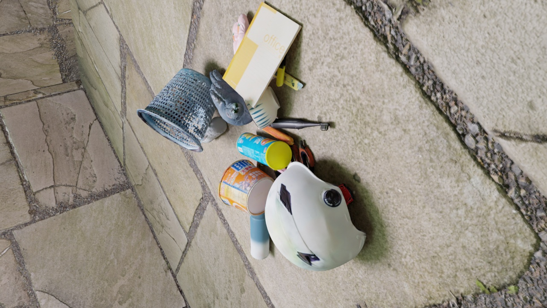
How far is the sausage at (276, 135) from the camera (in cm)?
102.3
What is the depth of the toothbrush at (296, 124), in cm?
93.4
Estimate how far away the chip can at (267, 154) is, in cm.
104.6
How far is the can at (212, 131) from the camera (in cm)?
133.0
